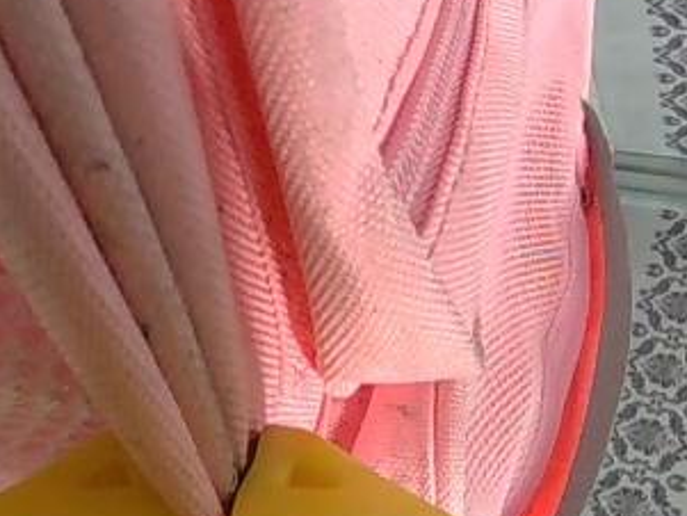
Q1. How far apart are pixel (357, 318) and pixel (176, 325) in real space, point to point? Measure in cm. Answer in JSON.
A1. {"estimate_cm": 3}

Q2. In this picture, how far from the camera is pixel (21, 186)? Measure in cm. Answer in JSON.
A2. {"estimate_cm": 6}

Q3. Pixel (270, 74) is how far from the camera? Measure in cm. Answer in JSON.
A3. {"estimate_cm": 8}

Q4. How far off is pixel (176, 325) from whoever took this picture? Measure in cm. Answer in JSON.
A4. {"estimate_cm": 7}

Q5. How far off is pixel (322, 334) from whoever took this picture? Measure in cm. Answer in JSON.
A5. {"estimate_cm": 10}

Q6. What is the range offset of pixel (357, 318) behind pixel (147, 129)? Measure in cm. Answer in JSON.
A6. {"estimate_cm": 3}

